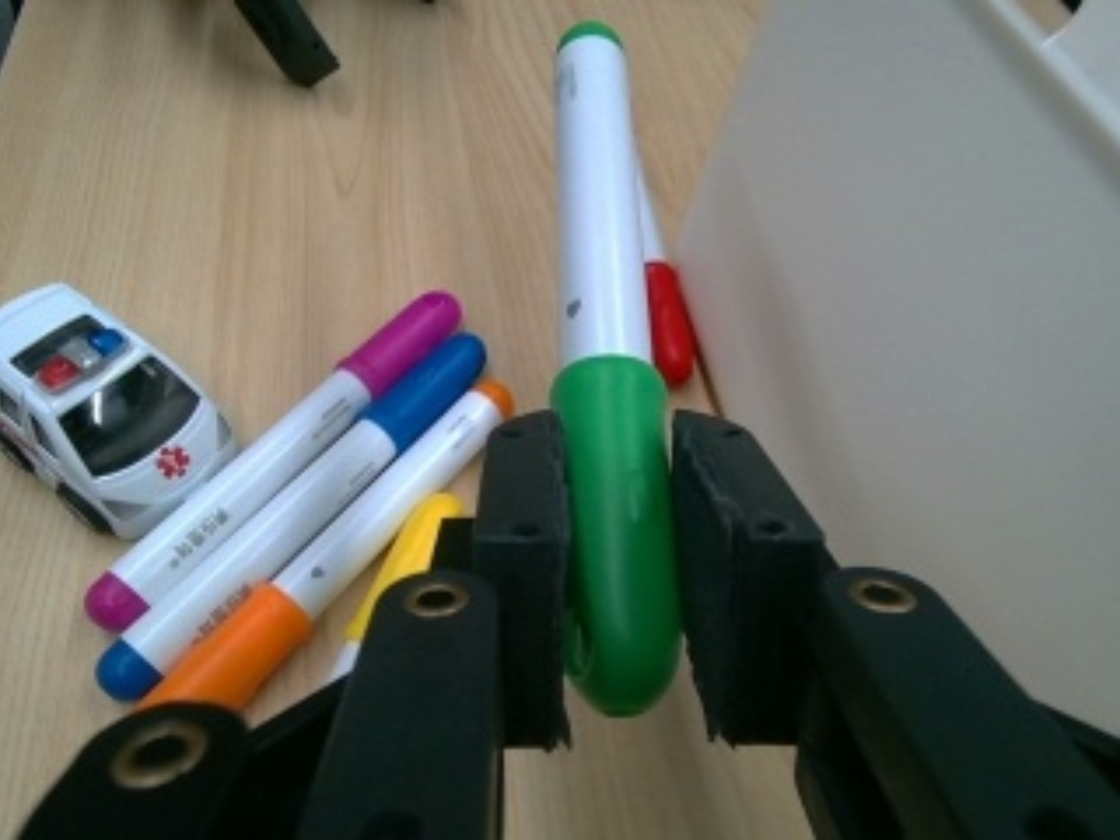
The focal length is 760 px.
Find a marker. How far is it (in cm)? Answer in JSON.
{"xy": [169, 551], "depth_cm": 18.4}
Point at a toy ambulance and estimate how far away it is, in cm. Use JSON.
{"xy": [103, 418], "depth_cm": 18.1}
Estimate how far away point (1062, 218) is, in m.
0.12
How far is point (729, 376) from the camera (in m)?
0.24
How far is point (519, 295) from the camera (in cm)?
27.1
